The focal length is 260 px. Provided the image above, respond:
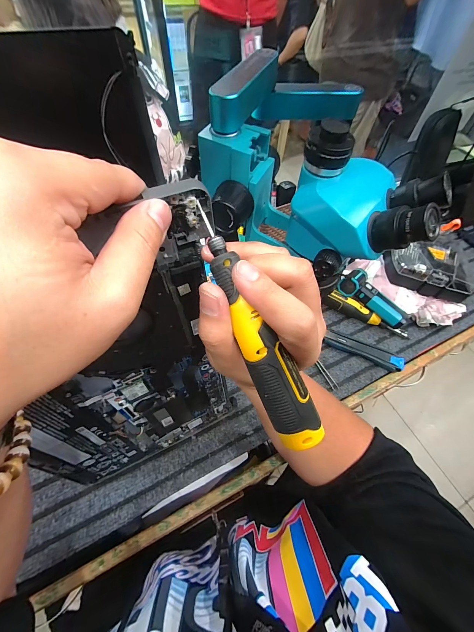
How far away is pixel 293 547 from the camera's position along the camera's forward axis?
277 millimetres

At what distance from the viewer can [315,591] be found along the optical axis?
0.222 m

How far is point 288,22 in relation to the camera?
151.3cm

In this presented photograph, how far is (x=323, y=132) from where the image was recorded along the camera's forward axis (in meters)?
0.274

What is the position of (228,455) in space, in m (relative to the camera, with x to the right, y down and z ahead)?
(-0.013, 0.212, 0.394)

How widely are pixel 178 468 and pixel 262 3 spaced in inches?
56.17

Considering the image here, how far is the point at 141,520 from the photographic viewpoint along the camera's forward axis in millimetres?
384

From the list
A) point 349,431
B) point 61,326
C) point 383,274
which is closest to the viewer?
point 61,326

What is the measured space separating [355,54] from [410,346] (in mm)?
1425

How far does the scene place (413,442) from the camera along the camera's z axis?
1.130m

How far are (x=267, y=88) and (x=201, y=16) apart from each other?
42.19 inches

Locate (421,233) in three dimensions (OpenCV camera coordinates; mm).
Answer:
(175, -78, 242)

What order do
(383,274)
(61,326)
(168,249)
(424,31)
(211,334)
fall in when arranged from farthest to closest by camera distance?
1. (424,31)
2. (383,274)
3. (168,249)
4. (211,334)
5. (61,326)

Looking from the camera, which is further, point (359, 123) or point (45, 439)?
point (359, 123)

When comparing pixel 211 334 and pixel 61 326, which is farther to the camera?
pixel 211 334

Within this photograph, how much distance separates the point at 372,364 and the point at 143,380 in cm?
40.8

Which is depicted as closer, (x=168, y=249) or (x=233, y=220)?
(x=168, y=249)

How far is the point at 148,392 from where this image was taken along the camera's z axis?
27.8 centimetres

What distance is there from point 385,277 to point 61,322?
609 millimetres

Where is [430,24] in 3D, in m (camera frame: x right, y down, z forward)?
(0.762, -1.147, 1.029)

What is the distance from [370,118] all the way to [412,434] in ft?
4.955

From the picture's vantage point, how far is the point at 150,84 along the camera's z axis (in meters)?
0.825

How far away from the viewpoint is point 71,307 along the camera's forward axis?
0.099m
